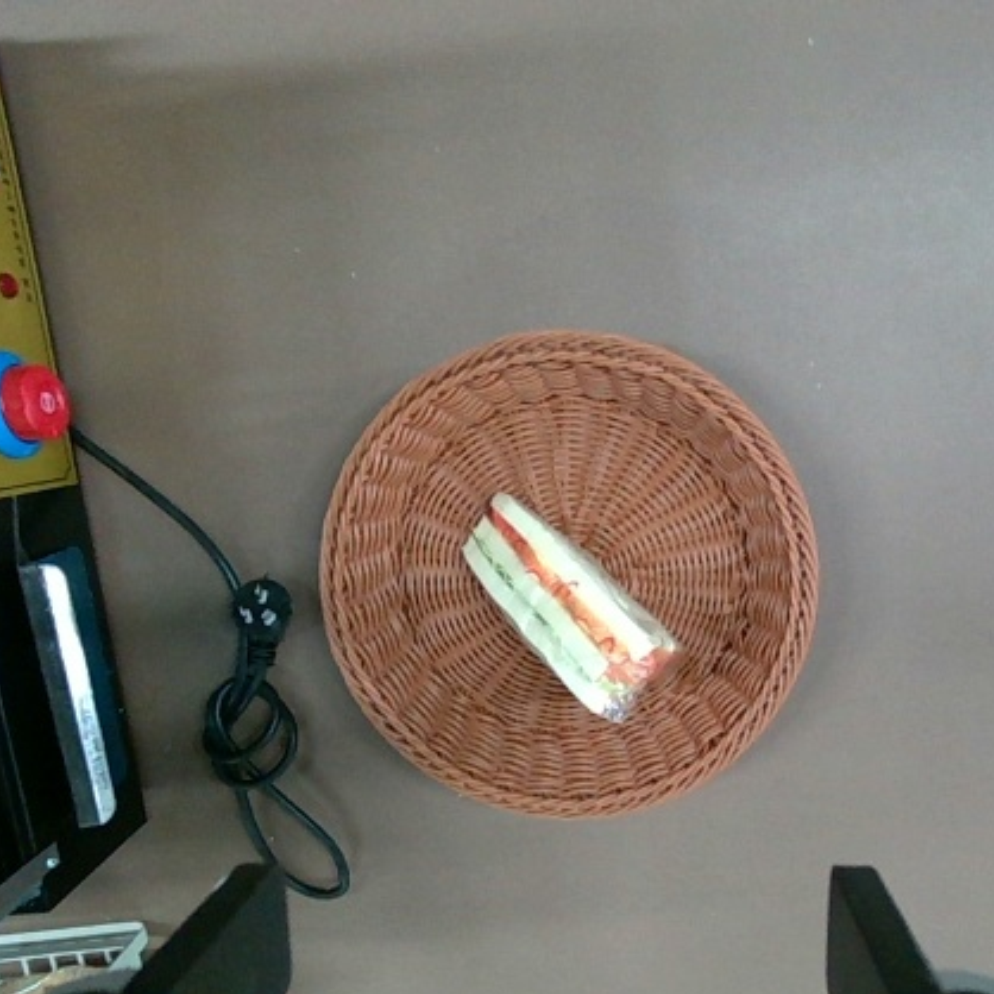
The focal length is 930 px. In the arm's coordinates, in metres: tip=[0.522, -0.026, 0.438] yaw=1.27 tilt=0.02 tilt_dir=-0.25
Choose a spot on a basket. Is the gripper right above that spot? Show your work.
Basket: at (605, 429)
Spot straight below the gripper: (610, 545)
Gap right in the image ≈ -0.002 m
Gap up in the image ≈ 0.072 m
Image right, in the arm's axes = (cos(yaw), sin(yaw)) = (cos(1.27), sin(1.27)) = (0.296, 0.955)
Image up, in the arm's axes = (-sin(yaw), cos(yaw)) = (-0.955, 0.296)
Move = gap right * image right + gap up * image up = -0.002 * (0.296, 0.955) + 0.072 * (-0.955, 0.296) = (-0.069, 0.019) m
Target = tip + move = (0.522, -0.026) + (-0.069, 0.019) = (0.453, -0.007) m
Distance to move = sqrt((-0.069)^2 + 0.019^2) = 0.072 m
Lined up (within 0.02 m)? 0.072 >= 0.02, so no
